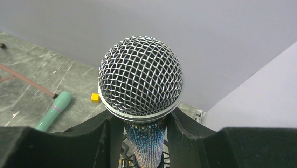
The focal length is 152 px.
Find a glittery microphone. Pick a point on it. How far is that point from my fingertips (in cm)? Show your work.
Where the fingertips would meet: at (145, 102), depth ≈ 14.9 cm
Glittery microphone: at (140, 77), depth ≈ 7.3 cm
Ahead = object depth − fingertip depth = 7.3 − 14.9 = -7.6 cm
Right of the fingertips ≈ 0.0 cm
Down from the fingertips ≈ -2.2 cm
Straight-line distance = √(ahead² + right² + down²) = √((-7.6)² + 0.0² + (-2.2)²) = 7.9 cm
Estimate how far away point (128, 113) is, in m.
0.082
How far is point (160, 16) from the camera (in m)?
0.377
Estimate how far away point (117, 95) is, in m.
0.077
